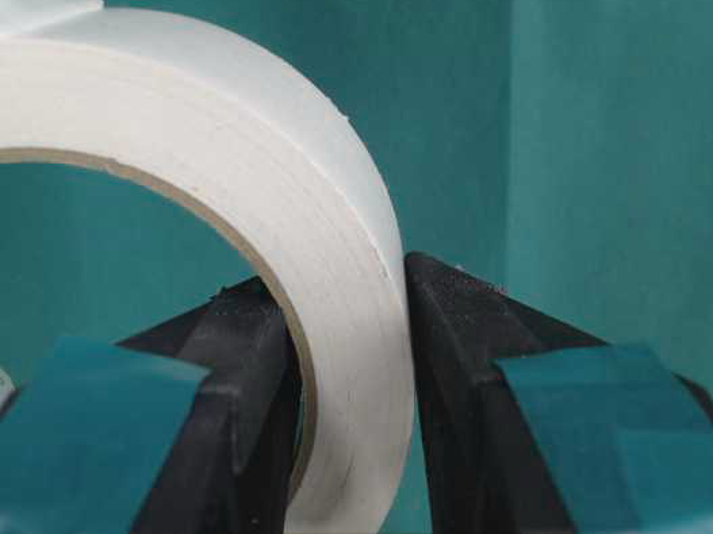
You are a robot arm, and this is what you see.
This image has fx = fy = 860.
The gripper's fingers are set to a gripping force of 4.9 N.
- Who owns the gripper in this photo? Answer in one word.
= Unknown
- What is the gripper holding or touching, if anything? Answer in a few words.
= A roll of white tape
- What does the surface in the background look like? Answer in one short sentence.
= It is a plain teal-green surface.
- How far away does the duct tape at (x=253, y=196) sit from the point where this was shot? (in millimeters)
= 118
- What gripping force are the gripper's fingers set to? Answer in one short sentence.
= The gripper's fingers are set to a gripping force of 4.9 N.
